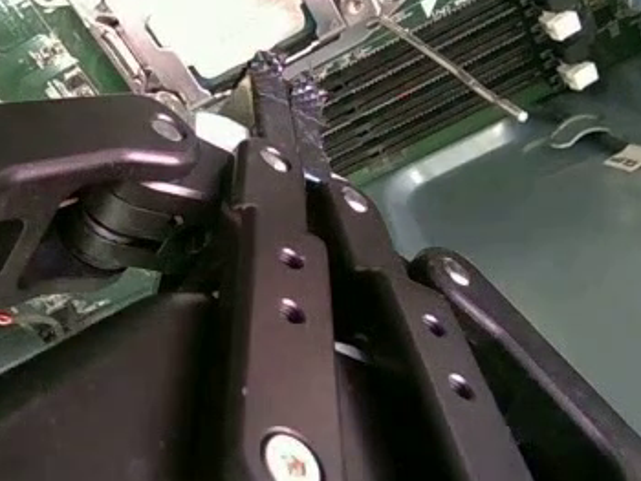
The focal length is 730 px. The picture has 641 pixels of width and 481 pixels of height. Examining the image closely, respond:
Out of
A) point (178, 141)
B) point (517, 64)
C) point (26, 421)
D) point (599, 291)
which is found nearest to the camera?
point (26, 421)

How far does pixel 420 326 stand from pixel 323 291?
0.044ft

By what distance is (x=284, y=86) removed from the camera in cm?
15.5

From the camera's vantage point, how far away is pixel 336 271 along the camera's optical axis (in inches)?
4.34

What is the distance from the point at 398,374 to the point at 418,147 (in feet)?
0.605

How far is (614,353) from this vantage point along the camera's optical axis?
193mm

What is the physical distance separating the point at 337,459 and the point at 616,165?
0.191 m

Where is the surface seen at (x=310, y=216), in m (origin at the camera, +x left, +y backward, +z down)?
(0.002, -0.123, -0.004)

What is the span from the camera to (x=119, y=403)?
0.226ft

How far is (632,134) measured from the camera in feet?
0.777

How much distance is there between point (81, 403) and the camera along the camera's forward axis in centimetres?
6.6

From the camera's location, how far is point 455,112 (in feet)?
0.844

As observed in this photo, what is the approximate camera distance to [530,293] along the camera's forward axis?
21.6cm

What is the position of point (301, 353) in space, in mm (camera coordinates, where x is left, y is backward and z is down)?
(2, -78, 12)

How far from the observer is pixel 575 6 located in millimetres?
234

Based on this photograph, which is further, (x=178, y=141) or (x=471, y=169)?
(x=471, y=169)

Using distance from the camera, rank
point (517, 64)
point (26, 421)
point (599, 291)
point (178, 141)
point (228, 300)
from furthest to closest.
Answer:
point (517, 64)
point (599, 291)
point (178, 141)
point (228, 300)
point (26, 421)

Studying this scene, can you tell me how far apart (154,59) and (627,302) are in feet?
0.494

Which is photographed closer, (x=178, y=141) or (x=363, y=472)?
(x=363, y=472)

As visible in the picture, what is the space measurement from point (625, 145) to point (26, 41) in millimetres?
190

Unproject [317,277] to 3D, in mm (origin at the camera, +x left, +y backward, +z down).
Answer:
(1, -94, 4)

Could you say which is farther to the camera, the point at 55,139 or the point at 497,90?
the point at 497,90

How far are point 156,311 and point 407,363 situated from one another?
0.030 m
